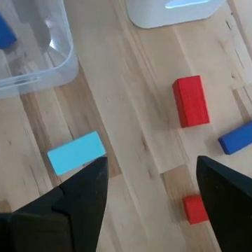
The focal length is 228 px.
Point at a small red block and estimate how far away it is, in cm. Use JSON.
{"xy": [192, 207], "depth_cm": 28.1}
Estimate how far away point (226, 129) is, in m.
0.307
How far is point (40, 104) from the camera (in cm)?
29.1
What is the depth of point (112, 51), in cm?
30.2
